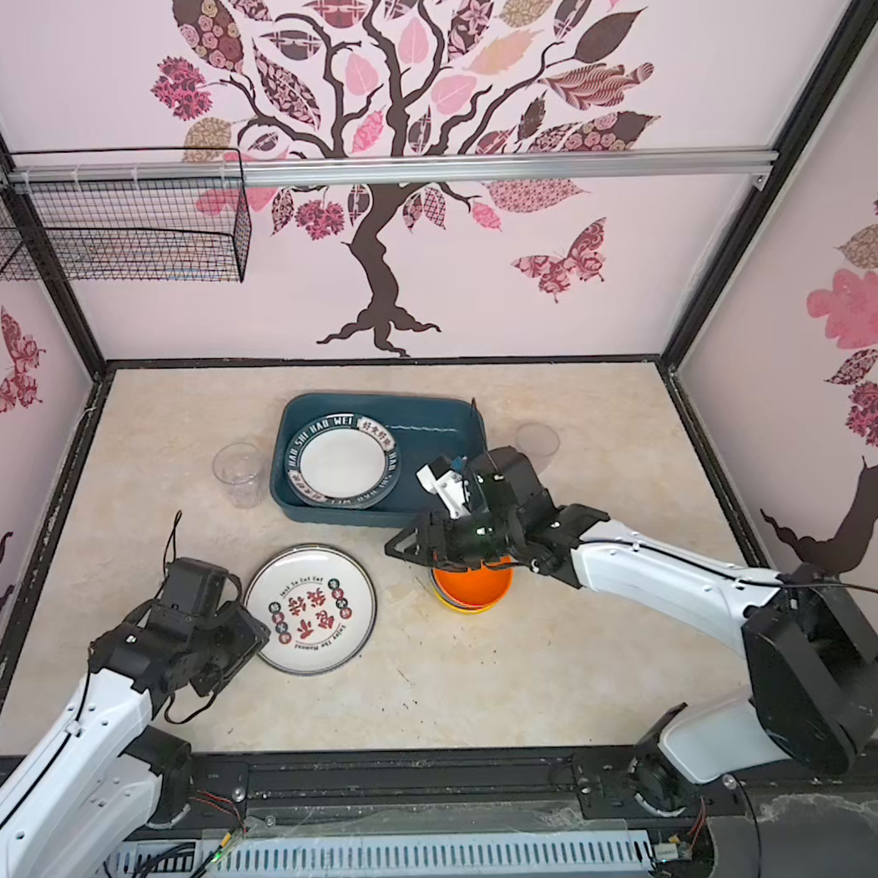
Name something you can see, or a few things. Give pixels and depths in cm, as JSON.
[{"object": "yellow plastic bowl", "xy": [460, 609], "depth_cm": 84.9}, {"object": "clear cup", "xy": [239, 464], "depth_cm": 104.7}, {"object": "black base rail", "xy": [854, 817], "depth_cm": 73.8}, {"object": "black wire basket", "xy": [22, 234], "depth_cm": 99.6}]
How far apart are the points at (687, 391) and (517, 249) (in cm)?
48.3
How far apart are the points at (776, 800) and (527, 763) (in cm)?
30.1
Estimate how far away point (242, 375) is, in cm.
124.1
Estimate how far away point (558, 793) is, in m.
0.77
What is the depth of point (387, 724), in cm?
81.7
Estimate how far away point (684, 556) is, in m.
0.54
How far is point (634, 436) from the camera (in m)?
1.11
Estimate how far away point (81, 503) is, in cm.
104.6
